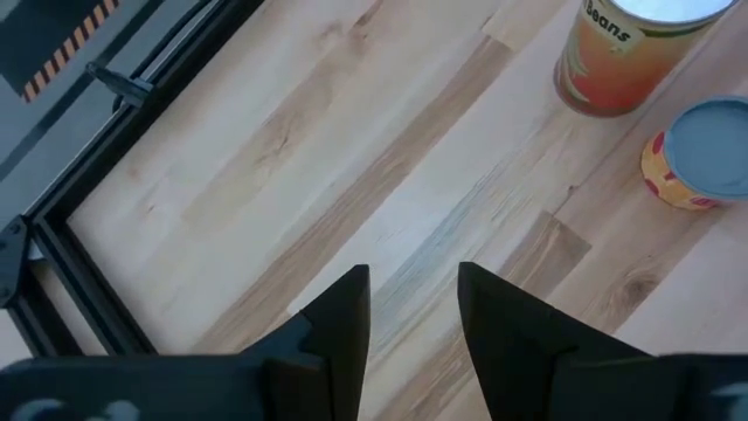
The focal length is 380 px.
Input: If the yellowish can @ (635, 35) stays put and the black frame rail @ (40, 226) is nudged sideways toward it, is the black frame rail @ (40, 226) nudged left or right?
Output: right
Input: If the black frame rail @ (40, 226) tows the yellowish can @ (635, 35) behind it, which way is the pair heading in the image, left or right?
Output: left
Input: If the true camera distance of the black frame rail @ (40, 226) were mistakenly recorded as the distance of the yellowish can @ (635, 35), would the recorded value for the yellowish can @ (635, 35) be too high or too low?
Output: too high
